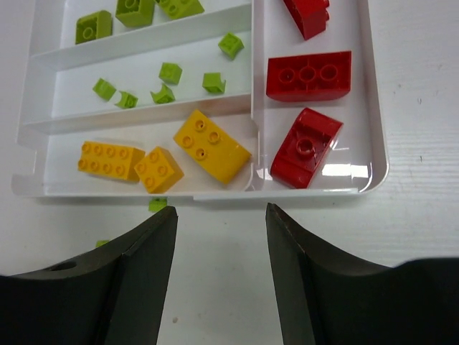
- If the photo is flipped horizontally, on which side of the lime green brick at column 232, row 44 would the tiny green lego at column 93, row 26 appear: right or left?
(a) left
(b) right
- (b)
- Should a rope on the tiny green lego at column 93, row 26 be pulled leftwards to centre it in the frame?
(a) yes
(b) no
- (b)
